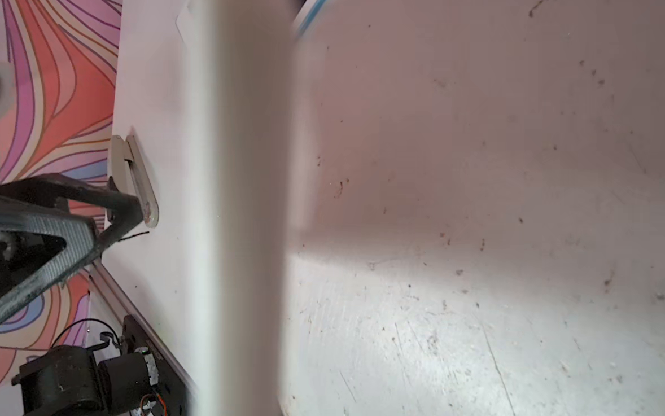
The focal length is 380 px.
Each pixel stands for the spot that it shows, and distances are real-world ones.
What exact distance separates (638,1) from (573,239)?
3.88 inches

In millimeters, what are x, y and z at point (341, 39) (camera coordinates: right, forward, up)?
(5, 283, 118)

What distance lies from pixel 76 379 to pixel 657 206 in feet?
1.623

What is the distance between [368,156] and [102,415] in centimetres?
39.9

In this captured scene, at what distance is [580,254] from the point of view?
0.661 feet

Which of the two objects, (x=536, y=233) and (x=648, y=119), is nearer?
(x=648, y=119)

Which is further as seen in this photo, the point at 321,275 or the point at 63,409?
the point at 63,409

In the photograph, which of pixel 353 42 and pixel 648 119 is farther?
pixel 353 42

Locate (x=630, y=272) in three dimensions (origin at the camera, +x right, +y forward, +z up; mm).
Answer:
(122, 192, -24)

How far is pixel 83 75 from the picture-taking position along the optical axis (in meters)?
0.574

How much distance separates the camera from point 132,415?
0.509 meters

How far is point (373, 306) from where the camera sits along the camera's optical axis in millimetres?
269

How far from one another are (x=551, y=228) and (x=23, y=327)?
2.550ft

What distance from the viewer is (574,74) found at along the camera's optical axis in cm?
20.1

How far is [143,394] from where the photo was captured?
442 millimetres

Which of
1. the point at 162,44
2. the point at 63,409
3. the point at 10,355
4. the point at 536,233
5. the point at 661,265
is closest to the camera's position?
the point at 661,265

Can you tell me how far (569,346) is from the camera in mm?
205

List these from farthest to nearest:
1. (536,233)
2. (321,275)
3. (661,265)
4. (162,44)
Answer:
(162,44), (321,275), (536,233), (661,265)

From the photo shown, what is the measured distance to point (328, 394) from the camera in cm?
29.3

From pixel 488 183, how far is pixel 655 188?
62 mm

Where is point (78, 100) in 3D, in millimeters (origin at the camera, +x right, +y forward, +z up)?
(-443, 579, 176)

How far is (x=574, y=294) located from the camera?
20.4 cm

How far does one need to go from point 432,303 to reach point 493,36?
5.63 inches
